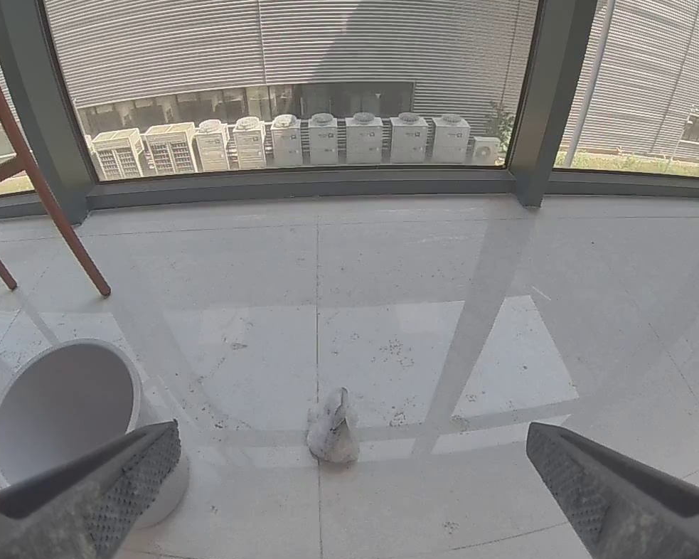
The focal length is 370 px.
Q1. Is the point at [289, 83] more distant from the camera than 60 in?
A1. Nope

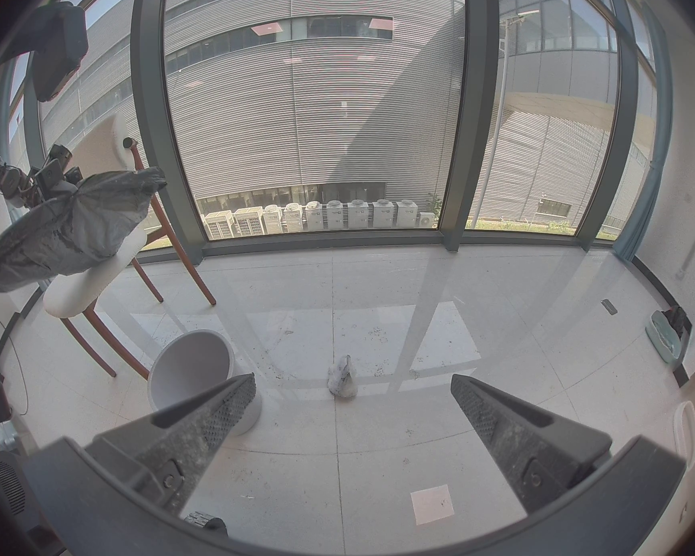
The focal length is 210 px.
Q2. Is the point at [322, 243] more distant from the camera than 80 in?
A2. Nope

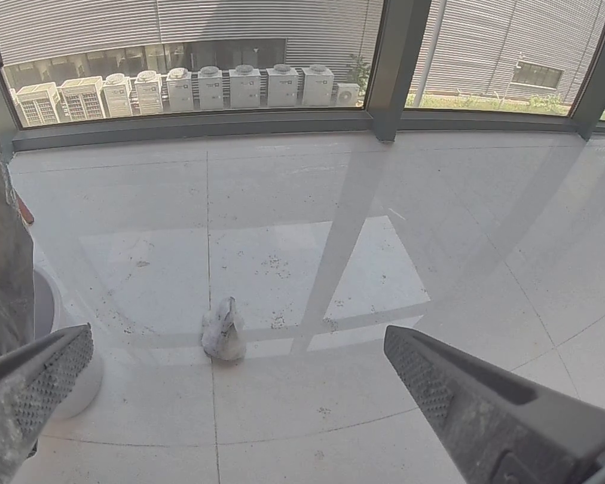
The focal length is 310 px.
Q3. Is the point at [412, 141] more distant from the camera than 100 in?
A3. Nope

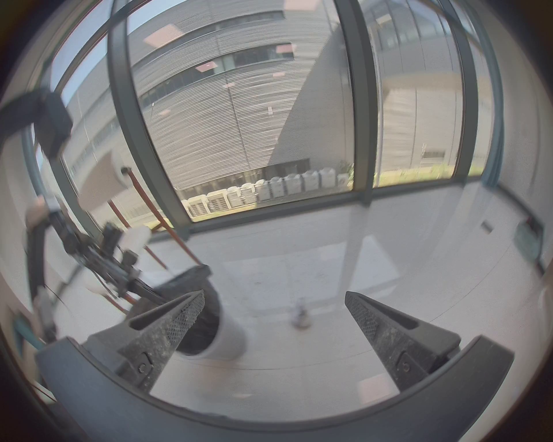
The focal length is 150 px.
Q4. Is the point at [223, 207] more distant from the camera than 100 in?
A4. Nope

